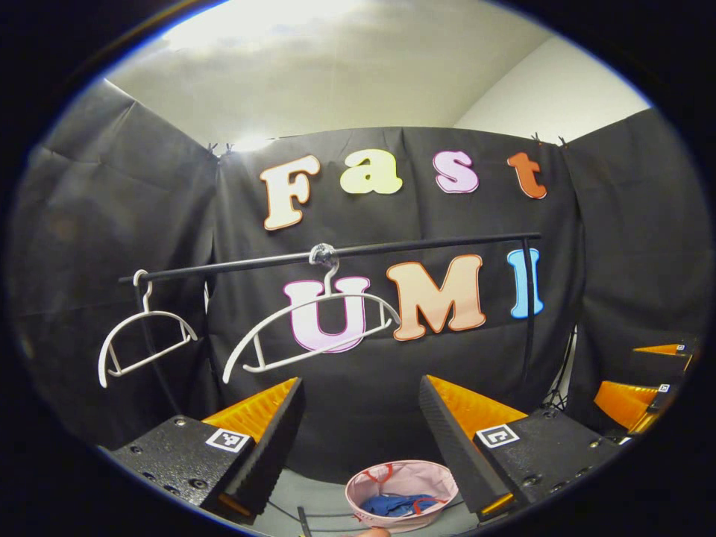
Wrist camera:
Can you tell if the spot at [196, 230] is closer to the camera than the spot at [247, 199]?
Yes.

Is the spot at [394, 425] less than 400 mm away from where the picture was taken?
No.

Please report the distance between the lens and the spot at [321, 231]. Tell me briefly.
842 mm or so.

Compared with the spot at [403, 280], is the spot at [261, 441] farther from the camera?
No.

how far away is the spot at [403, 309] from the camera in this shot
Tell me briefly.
755 mm from the camera.

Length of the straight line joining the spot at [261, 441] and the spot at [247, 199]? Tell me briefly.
About 1016 mm, straight-line.

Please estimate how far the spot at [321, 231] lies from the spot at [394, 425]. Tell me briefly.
approx 880 mm

